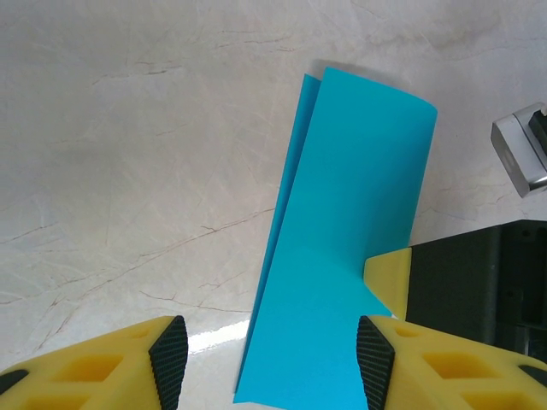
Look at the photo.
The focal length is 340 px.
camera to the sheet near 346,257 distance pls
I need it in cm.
21 centimeters
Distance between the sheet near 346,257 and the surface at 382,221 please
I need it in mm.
34 millimeters
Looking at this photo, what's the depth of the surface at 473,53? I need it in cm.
26 centimeters
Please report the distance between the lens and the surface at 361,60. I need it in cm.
21 centimeters
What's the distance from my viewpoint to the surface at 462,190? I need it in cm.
27 centimeters
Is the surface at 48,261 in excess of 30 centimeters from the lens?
nope
